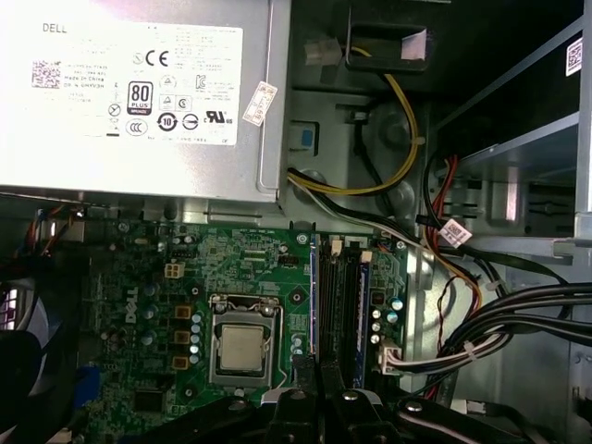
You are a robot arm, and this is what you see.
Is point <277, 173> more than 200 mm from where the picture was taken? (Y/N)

N

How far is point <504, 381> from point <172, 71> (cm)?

approx. 31.4 cm

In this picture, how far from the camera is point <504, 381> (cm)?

approx. 28.5 cm

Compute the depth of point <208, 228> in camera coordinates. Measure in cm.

approx. 27.1 cm

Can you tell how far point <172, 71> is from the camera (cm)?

approx. 13.0 cm

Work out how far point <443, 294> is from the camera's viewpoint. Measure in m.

approx. 0.276 m

